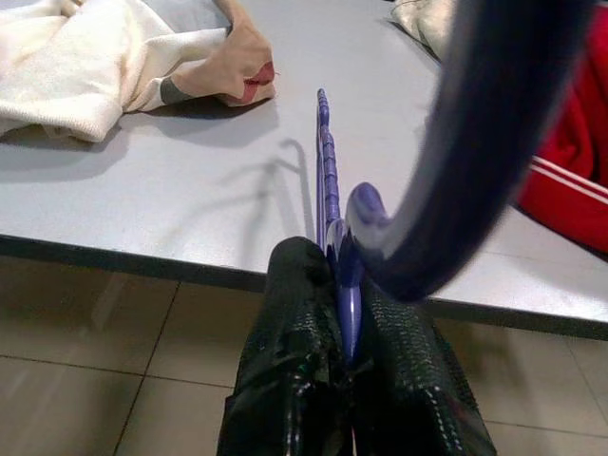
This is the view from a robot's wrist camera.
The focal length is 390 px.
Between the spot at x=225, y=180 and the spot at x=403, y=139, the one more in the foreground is the spot at x=225, y=180.
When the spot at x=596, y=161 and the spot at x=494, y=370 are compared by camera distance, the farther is the spot at x=494, y=370.
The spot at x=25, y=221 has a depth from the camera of 19.2 cm.
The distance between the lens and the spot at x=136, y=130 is 26.5 cm.
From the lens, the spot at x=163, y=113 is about 28.7 cm away.
